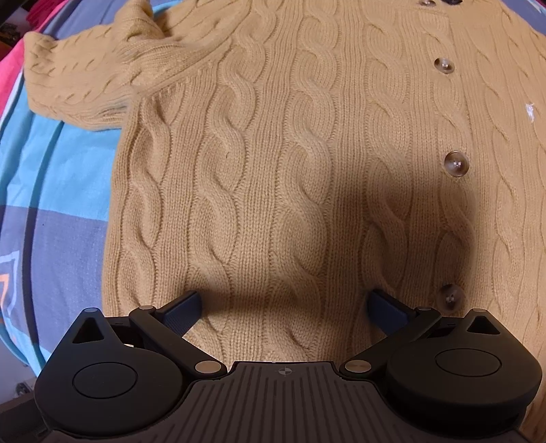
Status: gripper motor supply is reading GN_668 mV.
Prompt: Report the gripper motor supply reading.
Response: GN_668 mV

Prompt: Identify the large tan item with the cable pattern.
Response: It is a knitted garment that looks like a buttoned cardigan.

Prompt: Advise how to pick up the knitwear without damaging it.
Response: Pinch a broad fold of the fabric gently and lift slowly so the stitches don't snag or stretch.

Prompt: Give me the range from the camera to the blue-and-grey bedspread @ column 65, row 191. Give it in inches. Number only.
Response: 7.8

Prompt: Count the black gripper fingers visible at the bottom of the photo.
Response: Two

